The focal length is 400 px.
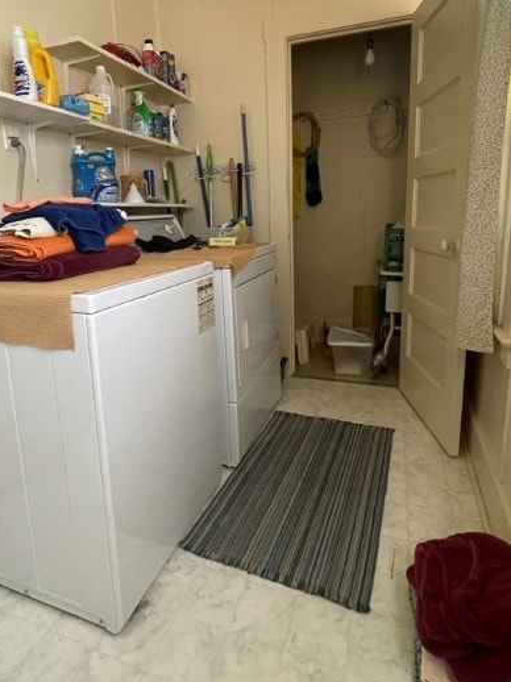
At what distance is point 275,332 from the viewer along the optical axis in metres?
2.34

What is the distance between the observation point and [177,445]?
1.40m

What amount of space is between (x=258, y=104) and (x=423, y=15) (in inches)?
38.6

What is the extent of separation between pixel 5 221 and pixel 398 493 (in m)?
1.81

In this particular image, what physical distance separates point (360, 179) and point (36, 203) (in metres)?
2.72

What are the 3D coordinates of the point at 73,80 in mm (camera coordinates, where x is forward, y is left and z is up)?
(1777, 897, 1284)

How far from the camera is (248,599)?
1.33 metres

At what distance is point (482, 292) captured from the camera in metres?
1.50

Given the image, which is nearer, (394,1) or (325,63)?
(394,1)

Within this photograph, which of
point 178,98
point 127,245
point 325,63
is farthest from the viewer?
point 325,63

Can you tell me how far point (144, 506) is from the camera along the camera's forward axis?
1.25 m

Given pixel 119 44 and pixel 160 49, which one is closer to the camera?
pixel 119 44

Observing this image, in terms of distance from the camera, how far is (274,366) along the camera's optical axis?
7.72 feet

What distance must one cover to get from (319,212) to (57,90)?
2421 millimetres

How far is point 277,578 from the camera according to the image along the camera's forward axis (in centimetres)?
139

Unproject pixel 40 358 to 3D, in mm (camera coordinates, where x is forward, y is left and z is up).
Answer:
(1010, 542, -34)

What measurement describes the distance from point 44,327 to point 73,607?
0.84 meters

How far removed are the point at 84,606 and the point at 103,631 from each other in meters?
0.08

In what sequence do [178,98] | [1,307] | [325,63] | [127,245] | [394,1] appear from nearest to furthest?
[1,307], [127,245], [394,1], [178,98], [325,63]

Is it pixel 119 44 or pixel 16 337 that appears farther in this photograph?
pixel 119 44

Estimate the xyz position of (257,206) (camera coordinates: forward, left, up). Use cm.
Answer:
(251, -1, 90)

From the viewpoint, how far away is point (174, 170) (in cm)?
257

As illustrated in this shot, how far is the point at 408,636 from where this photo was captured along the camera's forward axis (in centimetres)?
122
